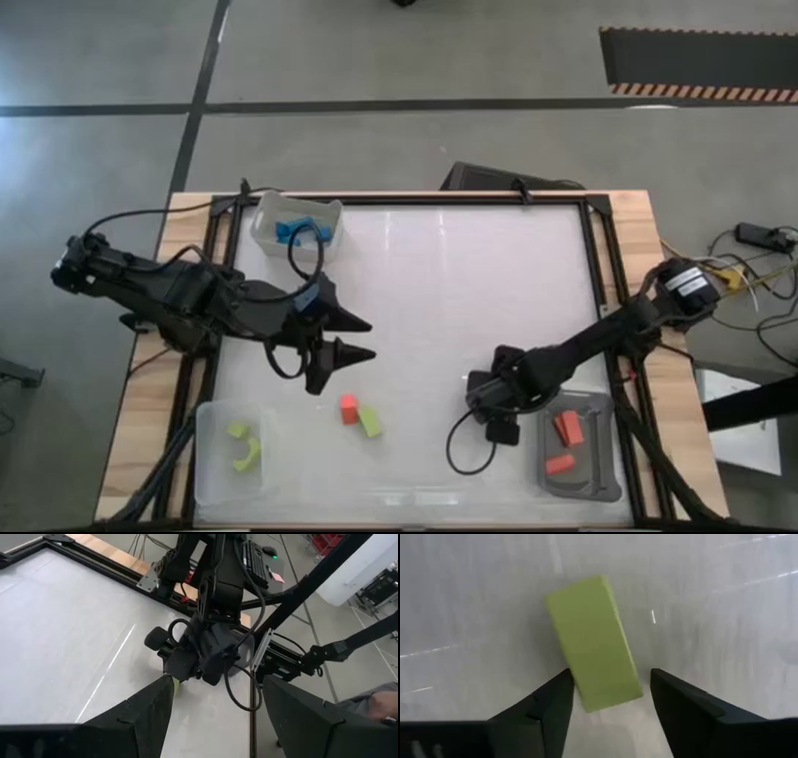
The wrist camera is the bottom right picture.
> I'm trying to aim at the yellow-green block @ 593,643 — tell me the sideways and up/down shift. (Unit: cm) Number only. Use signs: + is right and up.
[-1.2, 2.4]
